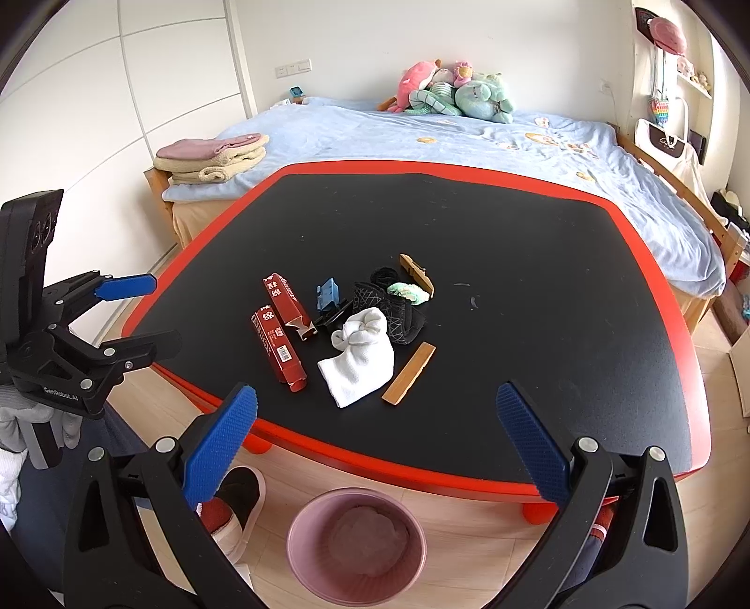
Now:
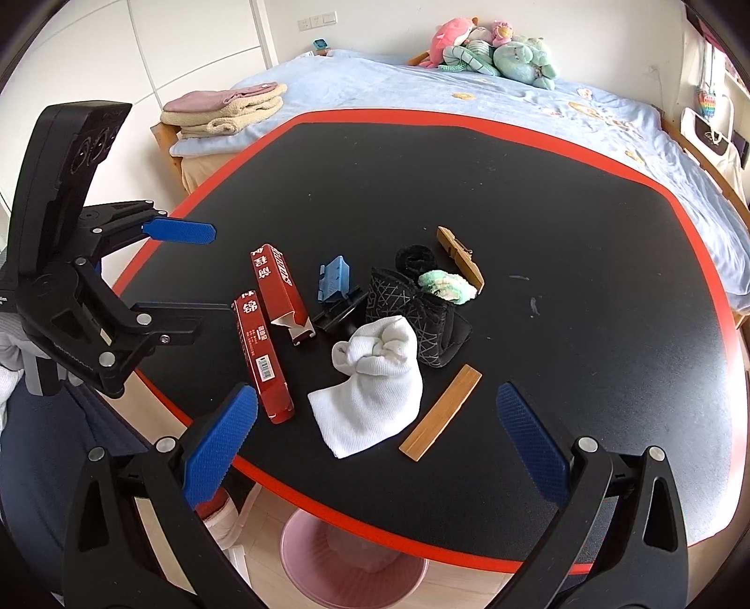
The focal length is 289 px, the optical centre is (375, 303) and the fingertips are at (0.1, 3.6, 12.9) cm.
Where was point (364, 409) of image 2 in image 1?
[356, 367]
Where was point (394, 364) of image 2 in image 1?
[373, 334]
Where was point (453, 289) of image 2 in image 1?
[411, 294]
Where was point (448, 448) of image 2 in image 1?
[417, 396]
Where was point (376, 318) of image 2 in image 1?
[359, 311]
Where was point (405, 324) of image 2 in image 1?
[378, 311]
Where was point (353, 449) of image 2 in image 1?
[351, 399]
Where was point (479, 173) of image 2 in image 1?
[434, 211]
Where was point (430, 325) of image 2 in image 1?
[394, 312]
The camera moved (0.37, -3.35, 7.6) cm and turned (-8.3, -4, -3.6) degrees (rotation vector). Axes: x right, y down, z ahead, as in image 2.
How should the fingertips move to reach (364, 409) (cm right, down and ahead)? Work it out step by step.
Match in image 1: (356, 367)
Lens distortion: small
With the camera's turn undone = (356, 367) rotated by (8.3, 4, 3.6) degrees = (374, 323)
Disparity in y = 323 − 409 = -86 px
Pixels from centre = 323 − 303 = 20 px
Depth = (focal length × move down − pixels from centre × move ahead) ÷ disparity = (289 × (-3.35) − 20 × 7.6) ÷ (-86) = (-968.15 − 152) ÷ (-86) = -1120.15 ÷ (-86) = 13.0 cm
Right of the camera ≈ -0.5 cm
Down from the camera ≈ 5.0 cm
Offset = (right, down, depth) − fingertips = (-0.5, 5.0, 13.0) − (0.1, 3.6, 12.9) = (-0.6, 1.4, 0.1) cm
Would the fingertips close on that exact spot? maybe
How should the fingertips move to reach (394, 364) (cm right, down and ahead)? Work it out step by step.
Match in image 1: (373, 334)
Lens distortion: small
With the camera's turn undone = (373, 334) rotated by (8.3, 4, 3.6) degrees = (393, 292)
Disparity in y = 292 − 364 = -72 px
Pixels from centre = 292 − 303 = -11 px
Depth = (focal length × move down − pixels from centre × move ahead) ÷ disparity = (289 × (-3.35) − (-11) × 7.6) ÷ (-72) = (-968.15 − (-83.6)) ÷ (-72) = -884.55 ÷ (-72) = 12.3 cm
Right of the camera = (x − centre x) × depth ÷ focal length = (394 − 375) × 12.3 ÷ 289 = 0.8 cm
Down from the camera = (y − centre y) × depth ÷ focal length = (364 − 303) × 12.3 ÷ 289 = 2.6 cm
Offset = (right, down, depth) − fingertips = (0.8, 2.6, 12.3) − (0.1, 3.6, 12.9) = (0.7, -1.0, -0.6) cm
Would the fingertips close on that exact spot? maybe
